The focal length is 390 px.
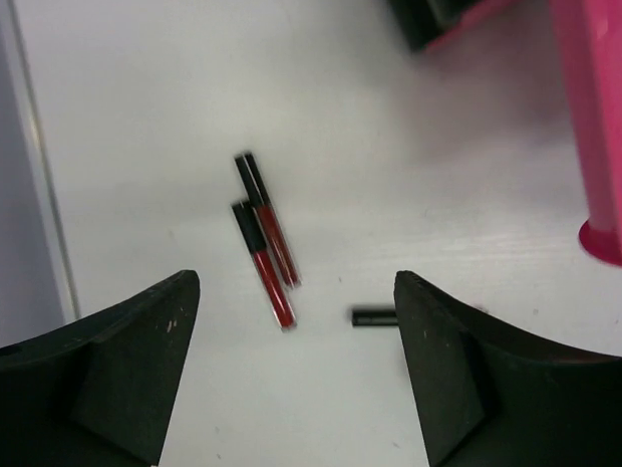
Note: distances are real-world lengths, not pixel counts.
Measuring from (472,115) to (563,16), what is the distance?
141mm

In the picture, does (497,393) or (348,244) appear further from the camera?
(348,244)

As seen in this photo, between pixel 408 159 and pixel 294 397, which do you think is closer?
pixel 408 159

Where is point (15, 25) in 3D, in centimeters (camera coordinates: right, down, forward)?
(-20.5, -14.4, 27.0)

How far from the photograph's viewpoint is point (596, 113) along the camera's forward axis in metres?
0.135

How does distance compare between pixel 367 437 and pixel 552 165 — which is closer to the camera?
pixel 552 165

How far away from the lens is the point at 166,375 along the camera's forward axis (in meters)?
0.116

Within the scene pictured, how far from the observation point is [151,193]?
0.284m

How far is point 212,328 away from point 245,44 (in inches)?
8.21

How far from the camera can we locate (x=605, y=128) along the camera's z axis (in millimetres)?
134

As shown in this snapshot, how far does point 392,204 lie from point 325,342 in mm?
119

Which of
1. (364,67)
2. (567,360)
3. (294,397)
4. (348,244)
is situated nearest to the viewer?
(567,360)

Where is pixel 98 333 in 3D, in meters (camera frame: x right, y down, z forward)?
(-0.046, 0.022, 0.085)

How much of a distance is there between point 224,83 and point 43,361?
9.42 inches

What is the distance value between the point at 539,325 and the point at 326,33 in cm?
26.7

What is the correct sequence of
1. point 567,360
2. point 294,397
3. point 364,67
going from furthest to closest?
point 294,397 > point 364,67 > point 567,360

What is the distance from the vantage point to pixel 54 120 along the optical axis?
0.276m

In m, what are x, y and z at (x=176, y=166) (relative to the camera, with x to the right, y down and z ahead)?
(-0.096, -0.048, 0.280)

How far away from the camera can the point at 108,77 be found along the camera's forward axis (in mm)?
269

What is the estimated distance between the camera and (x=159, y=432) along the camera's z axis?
110 mm

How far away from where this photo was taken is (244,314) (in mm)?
302

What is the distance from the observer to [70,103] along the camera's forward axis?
273 millimetres

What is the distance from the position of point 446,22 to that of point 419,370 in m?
0.159
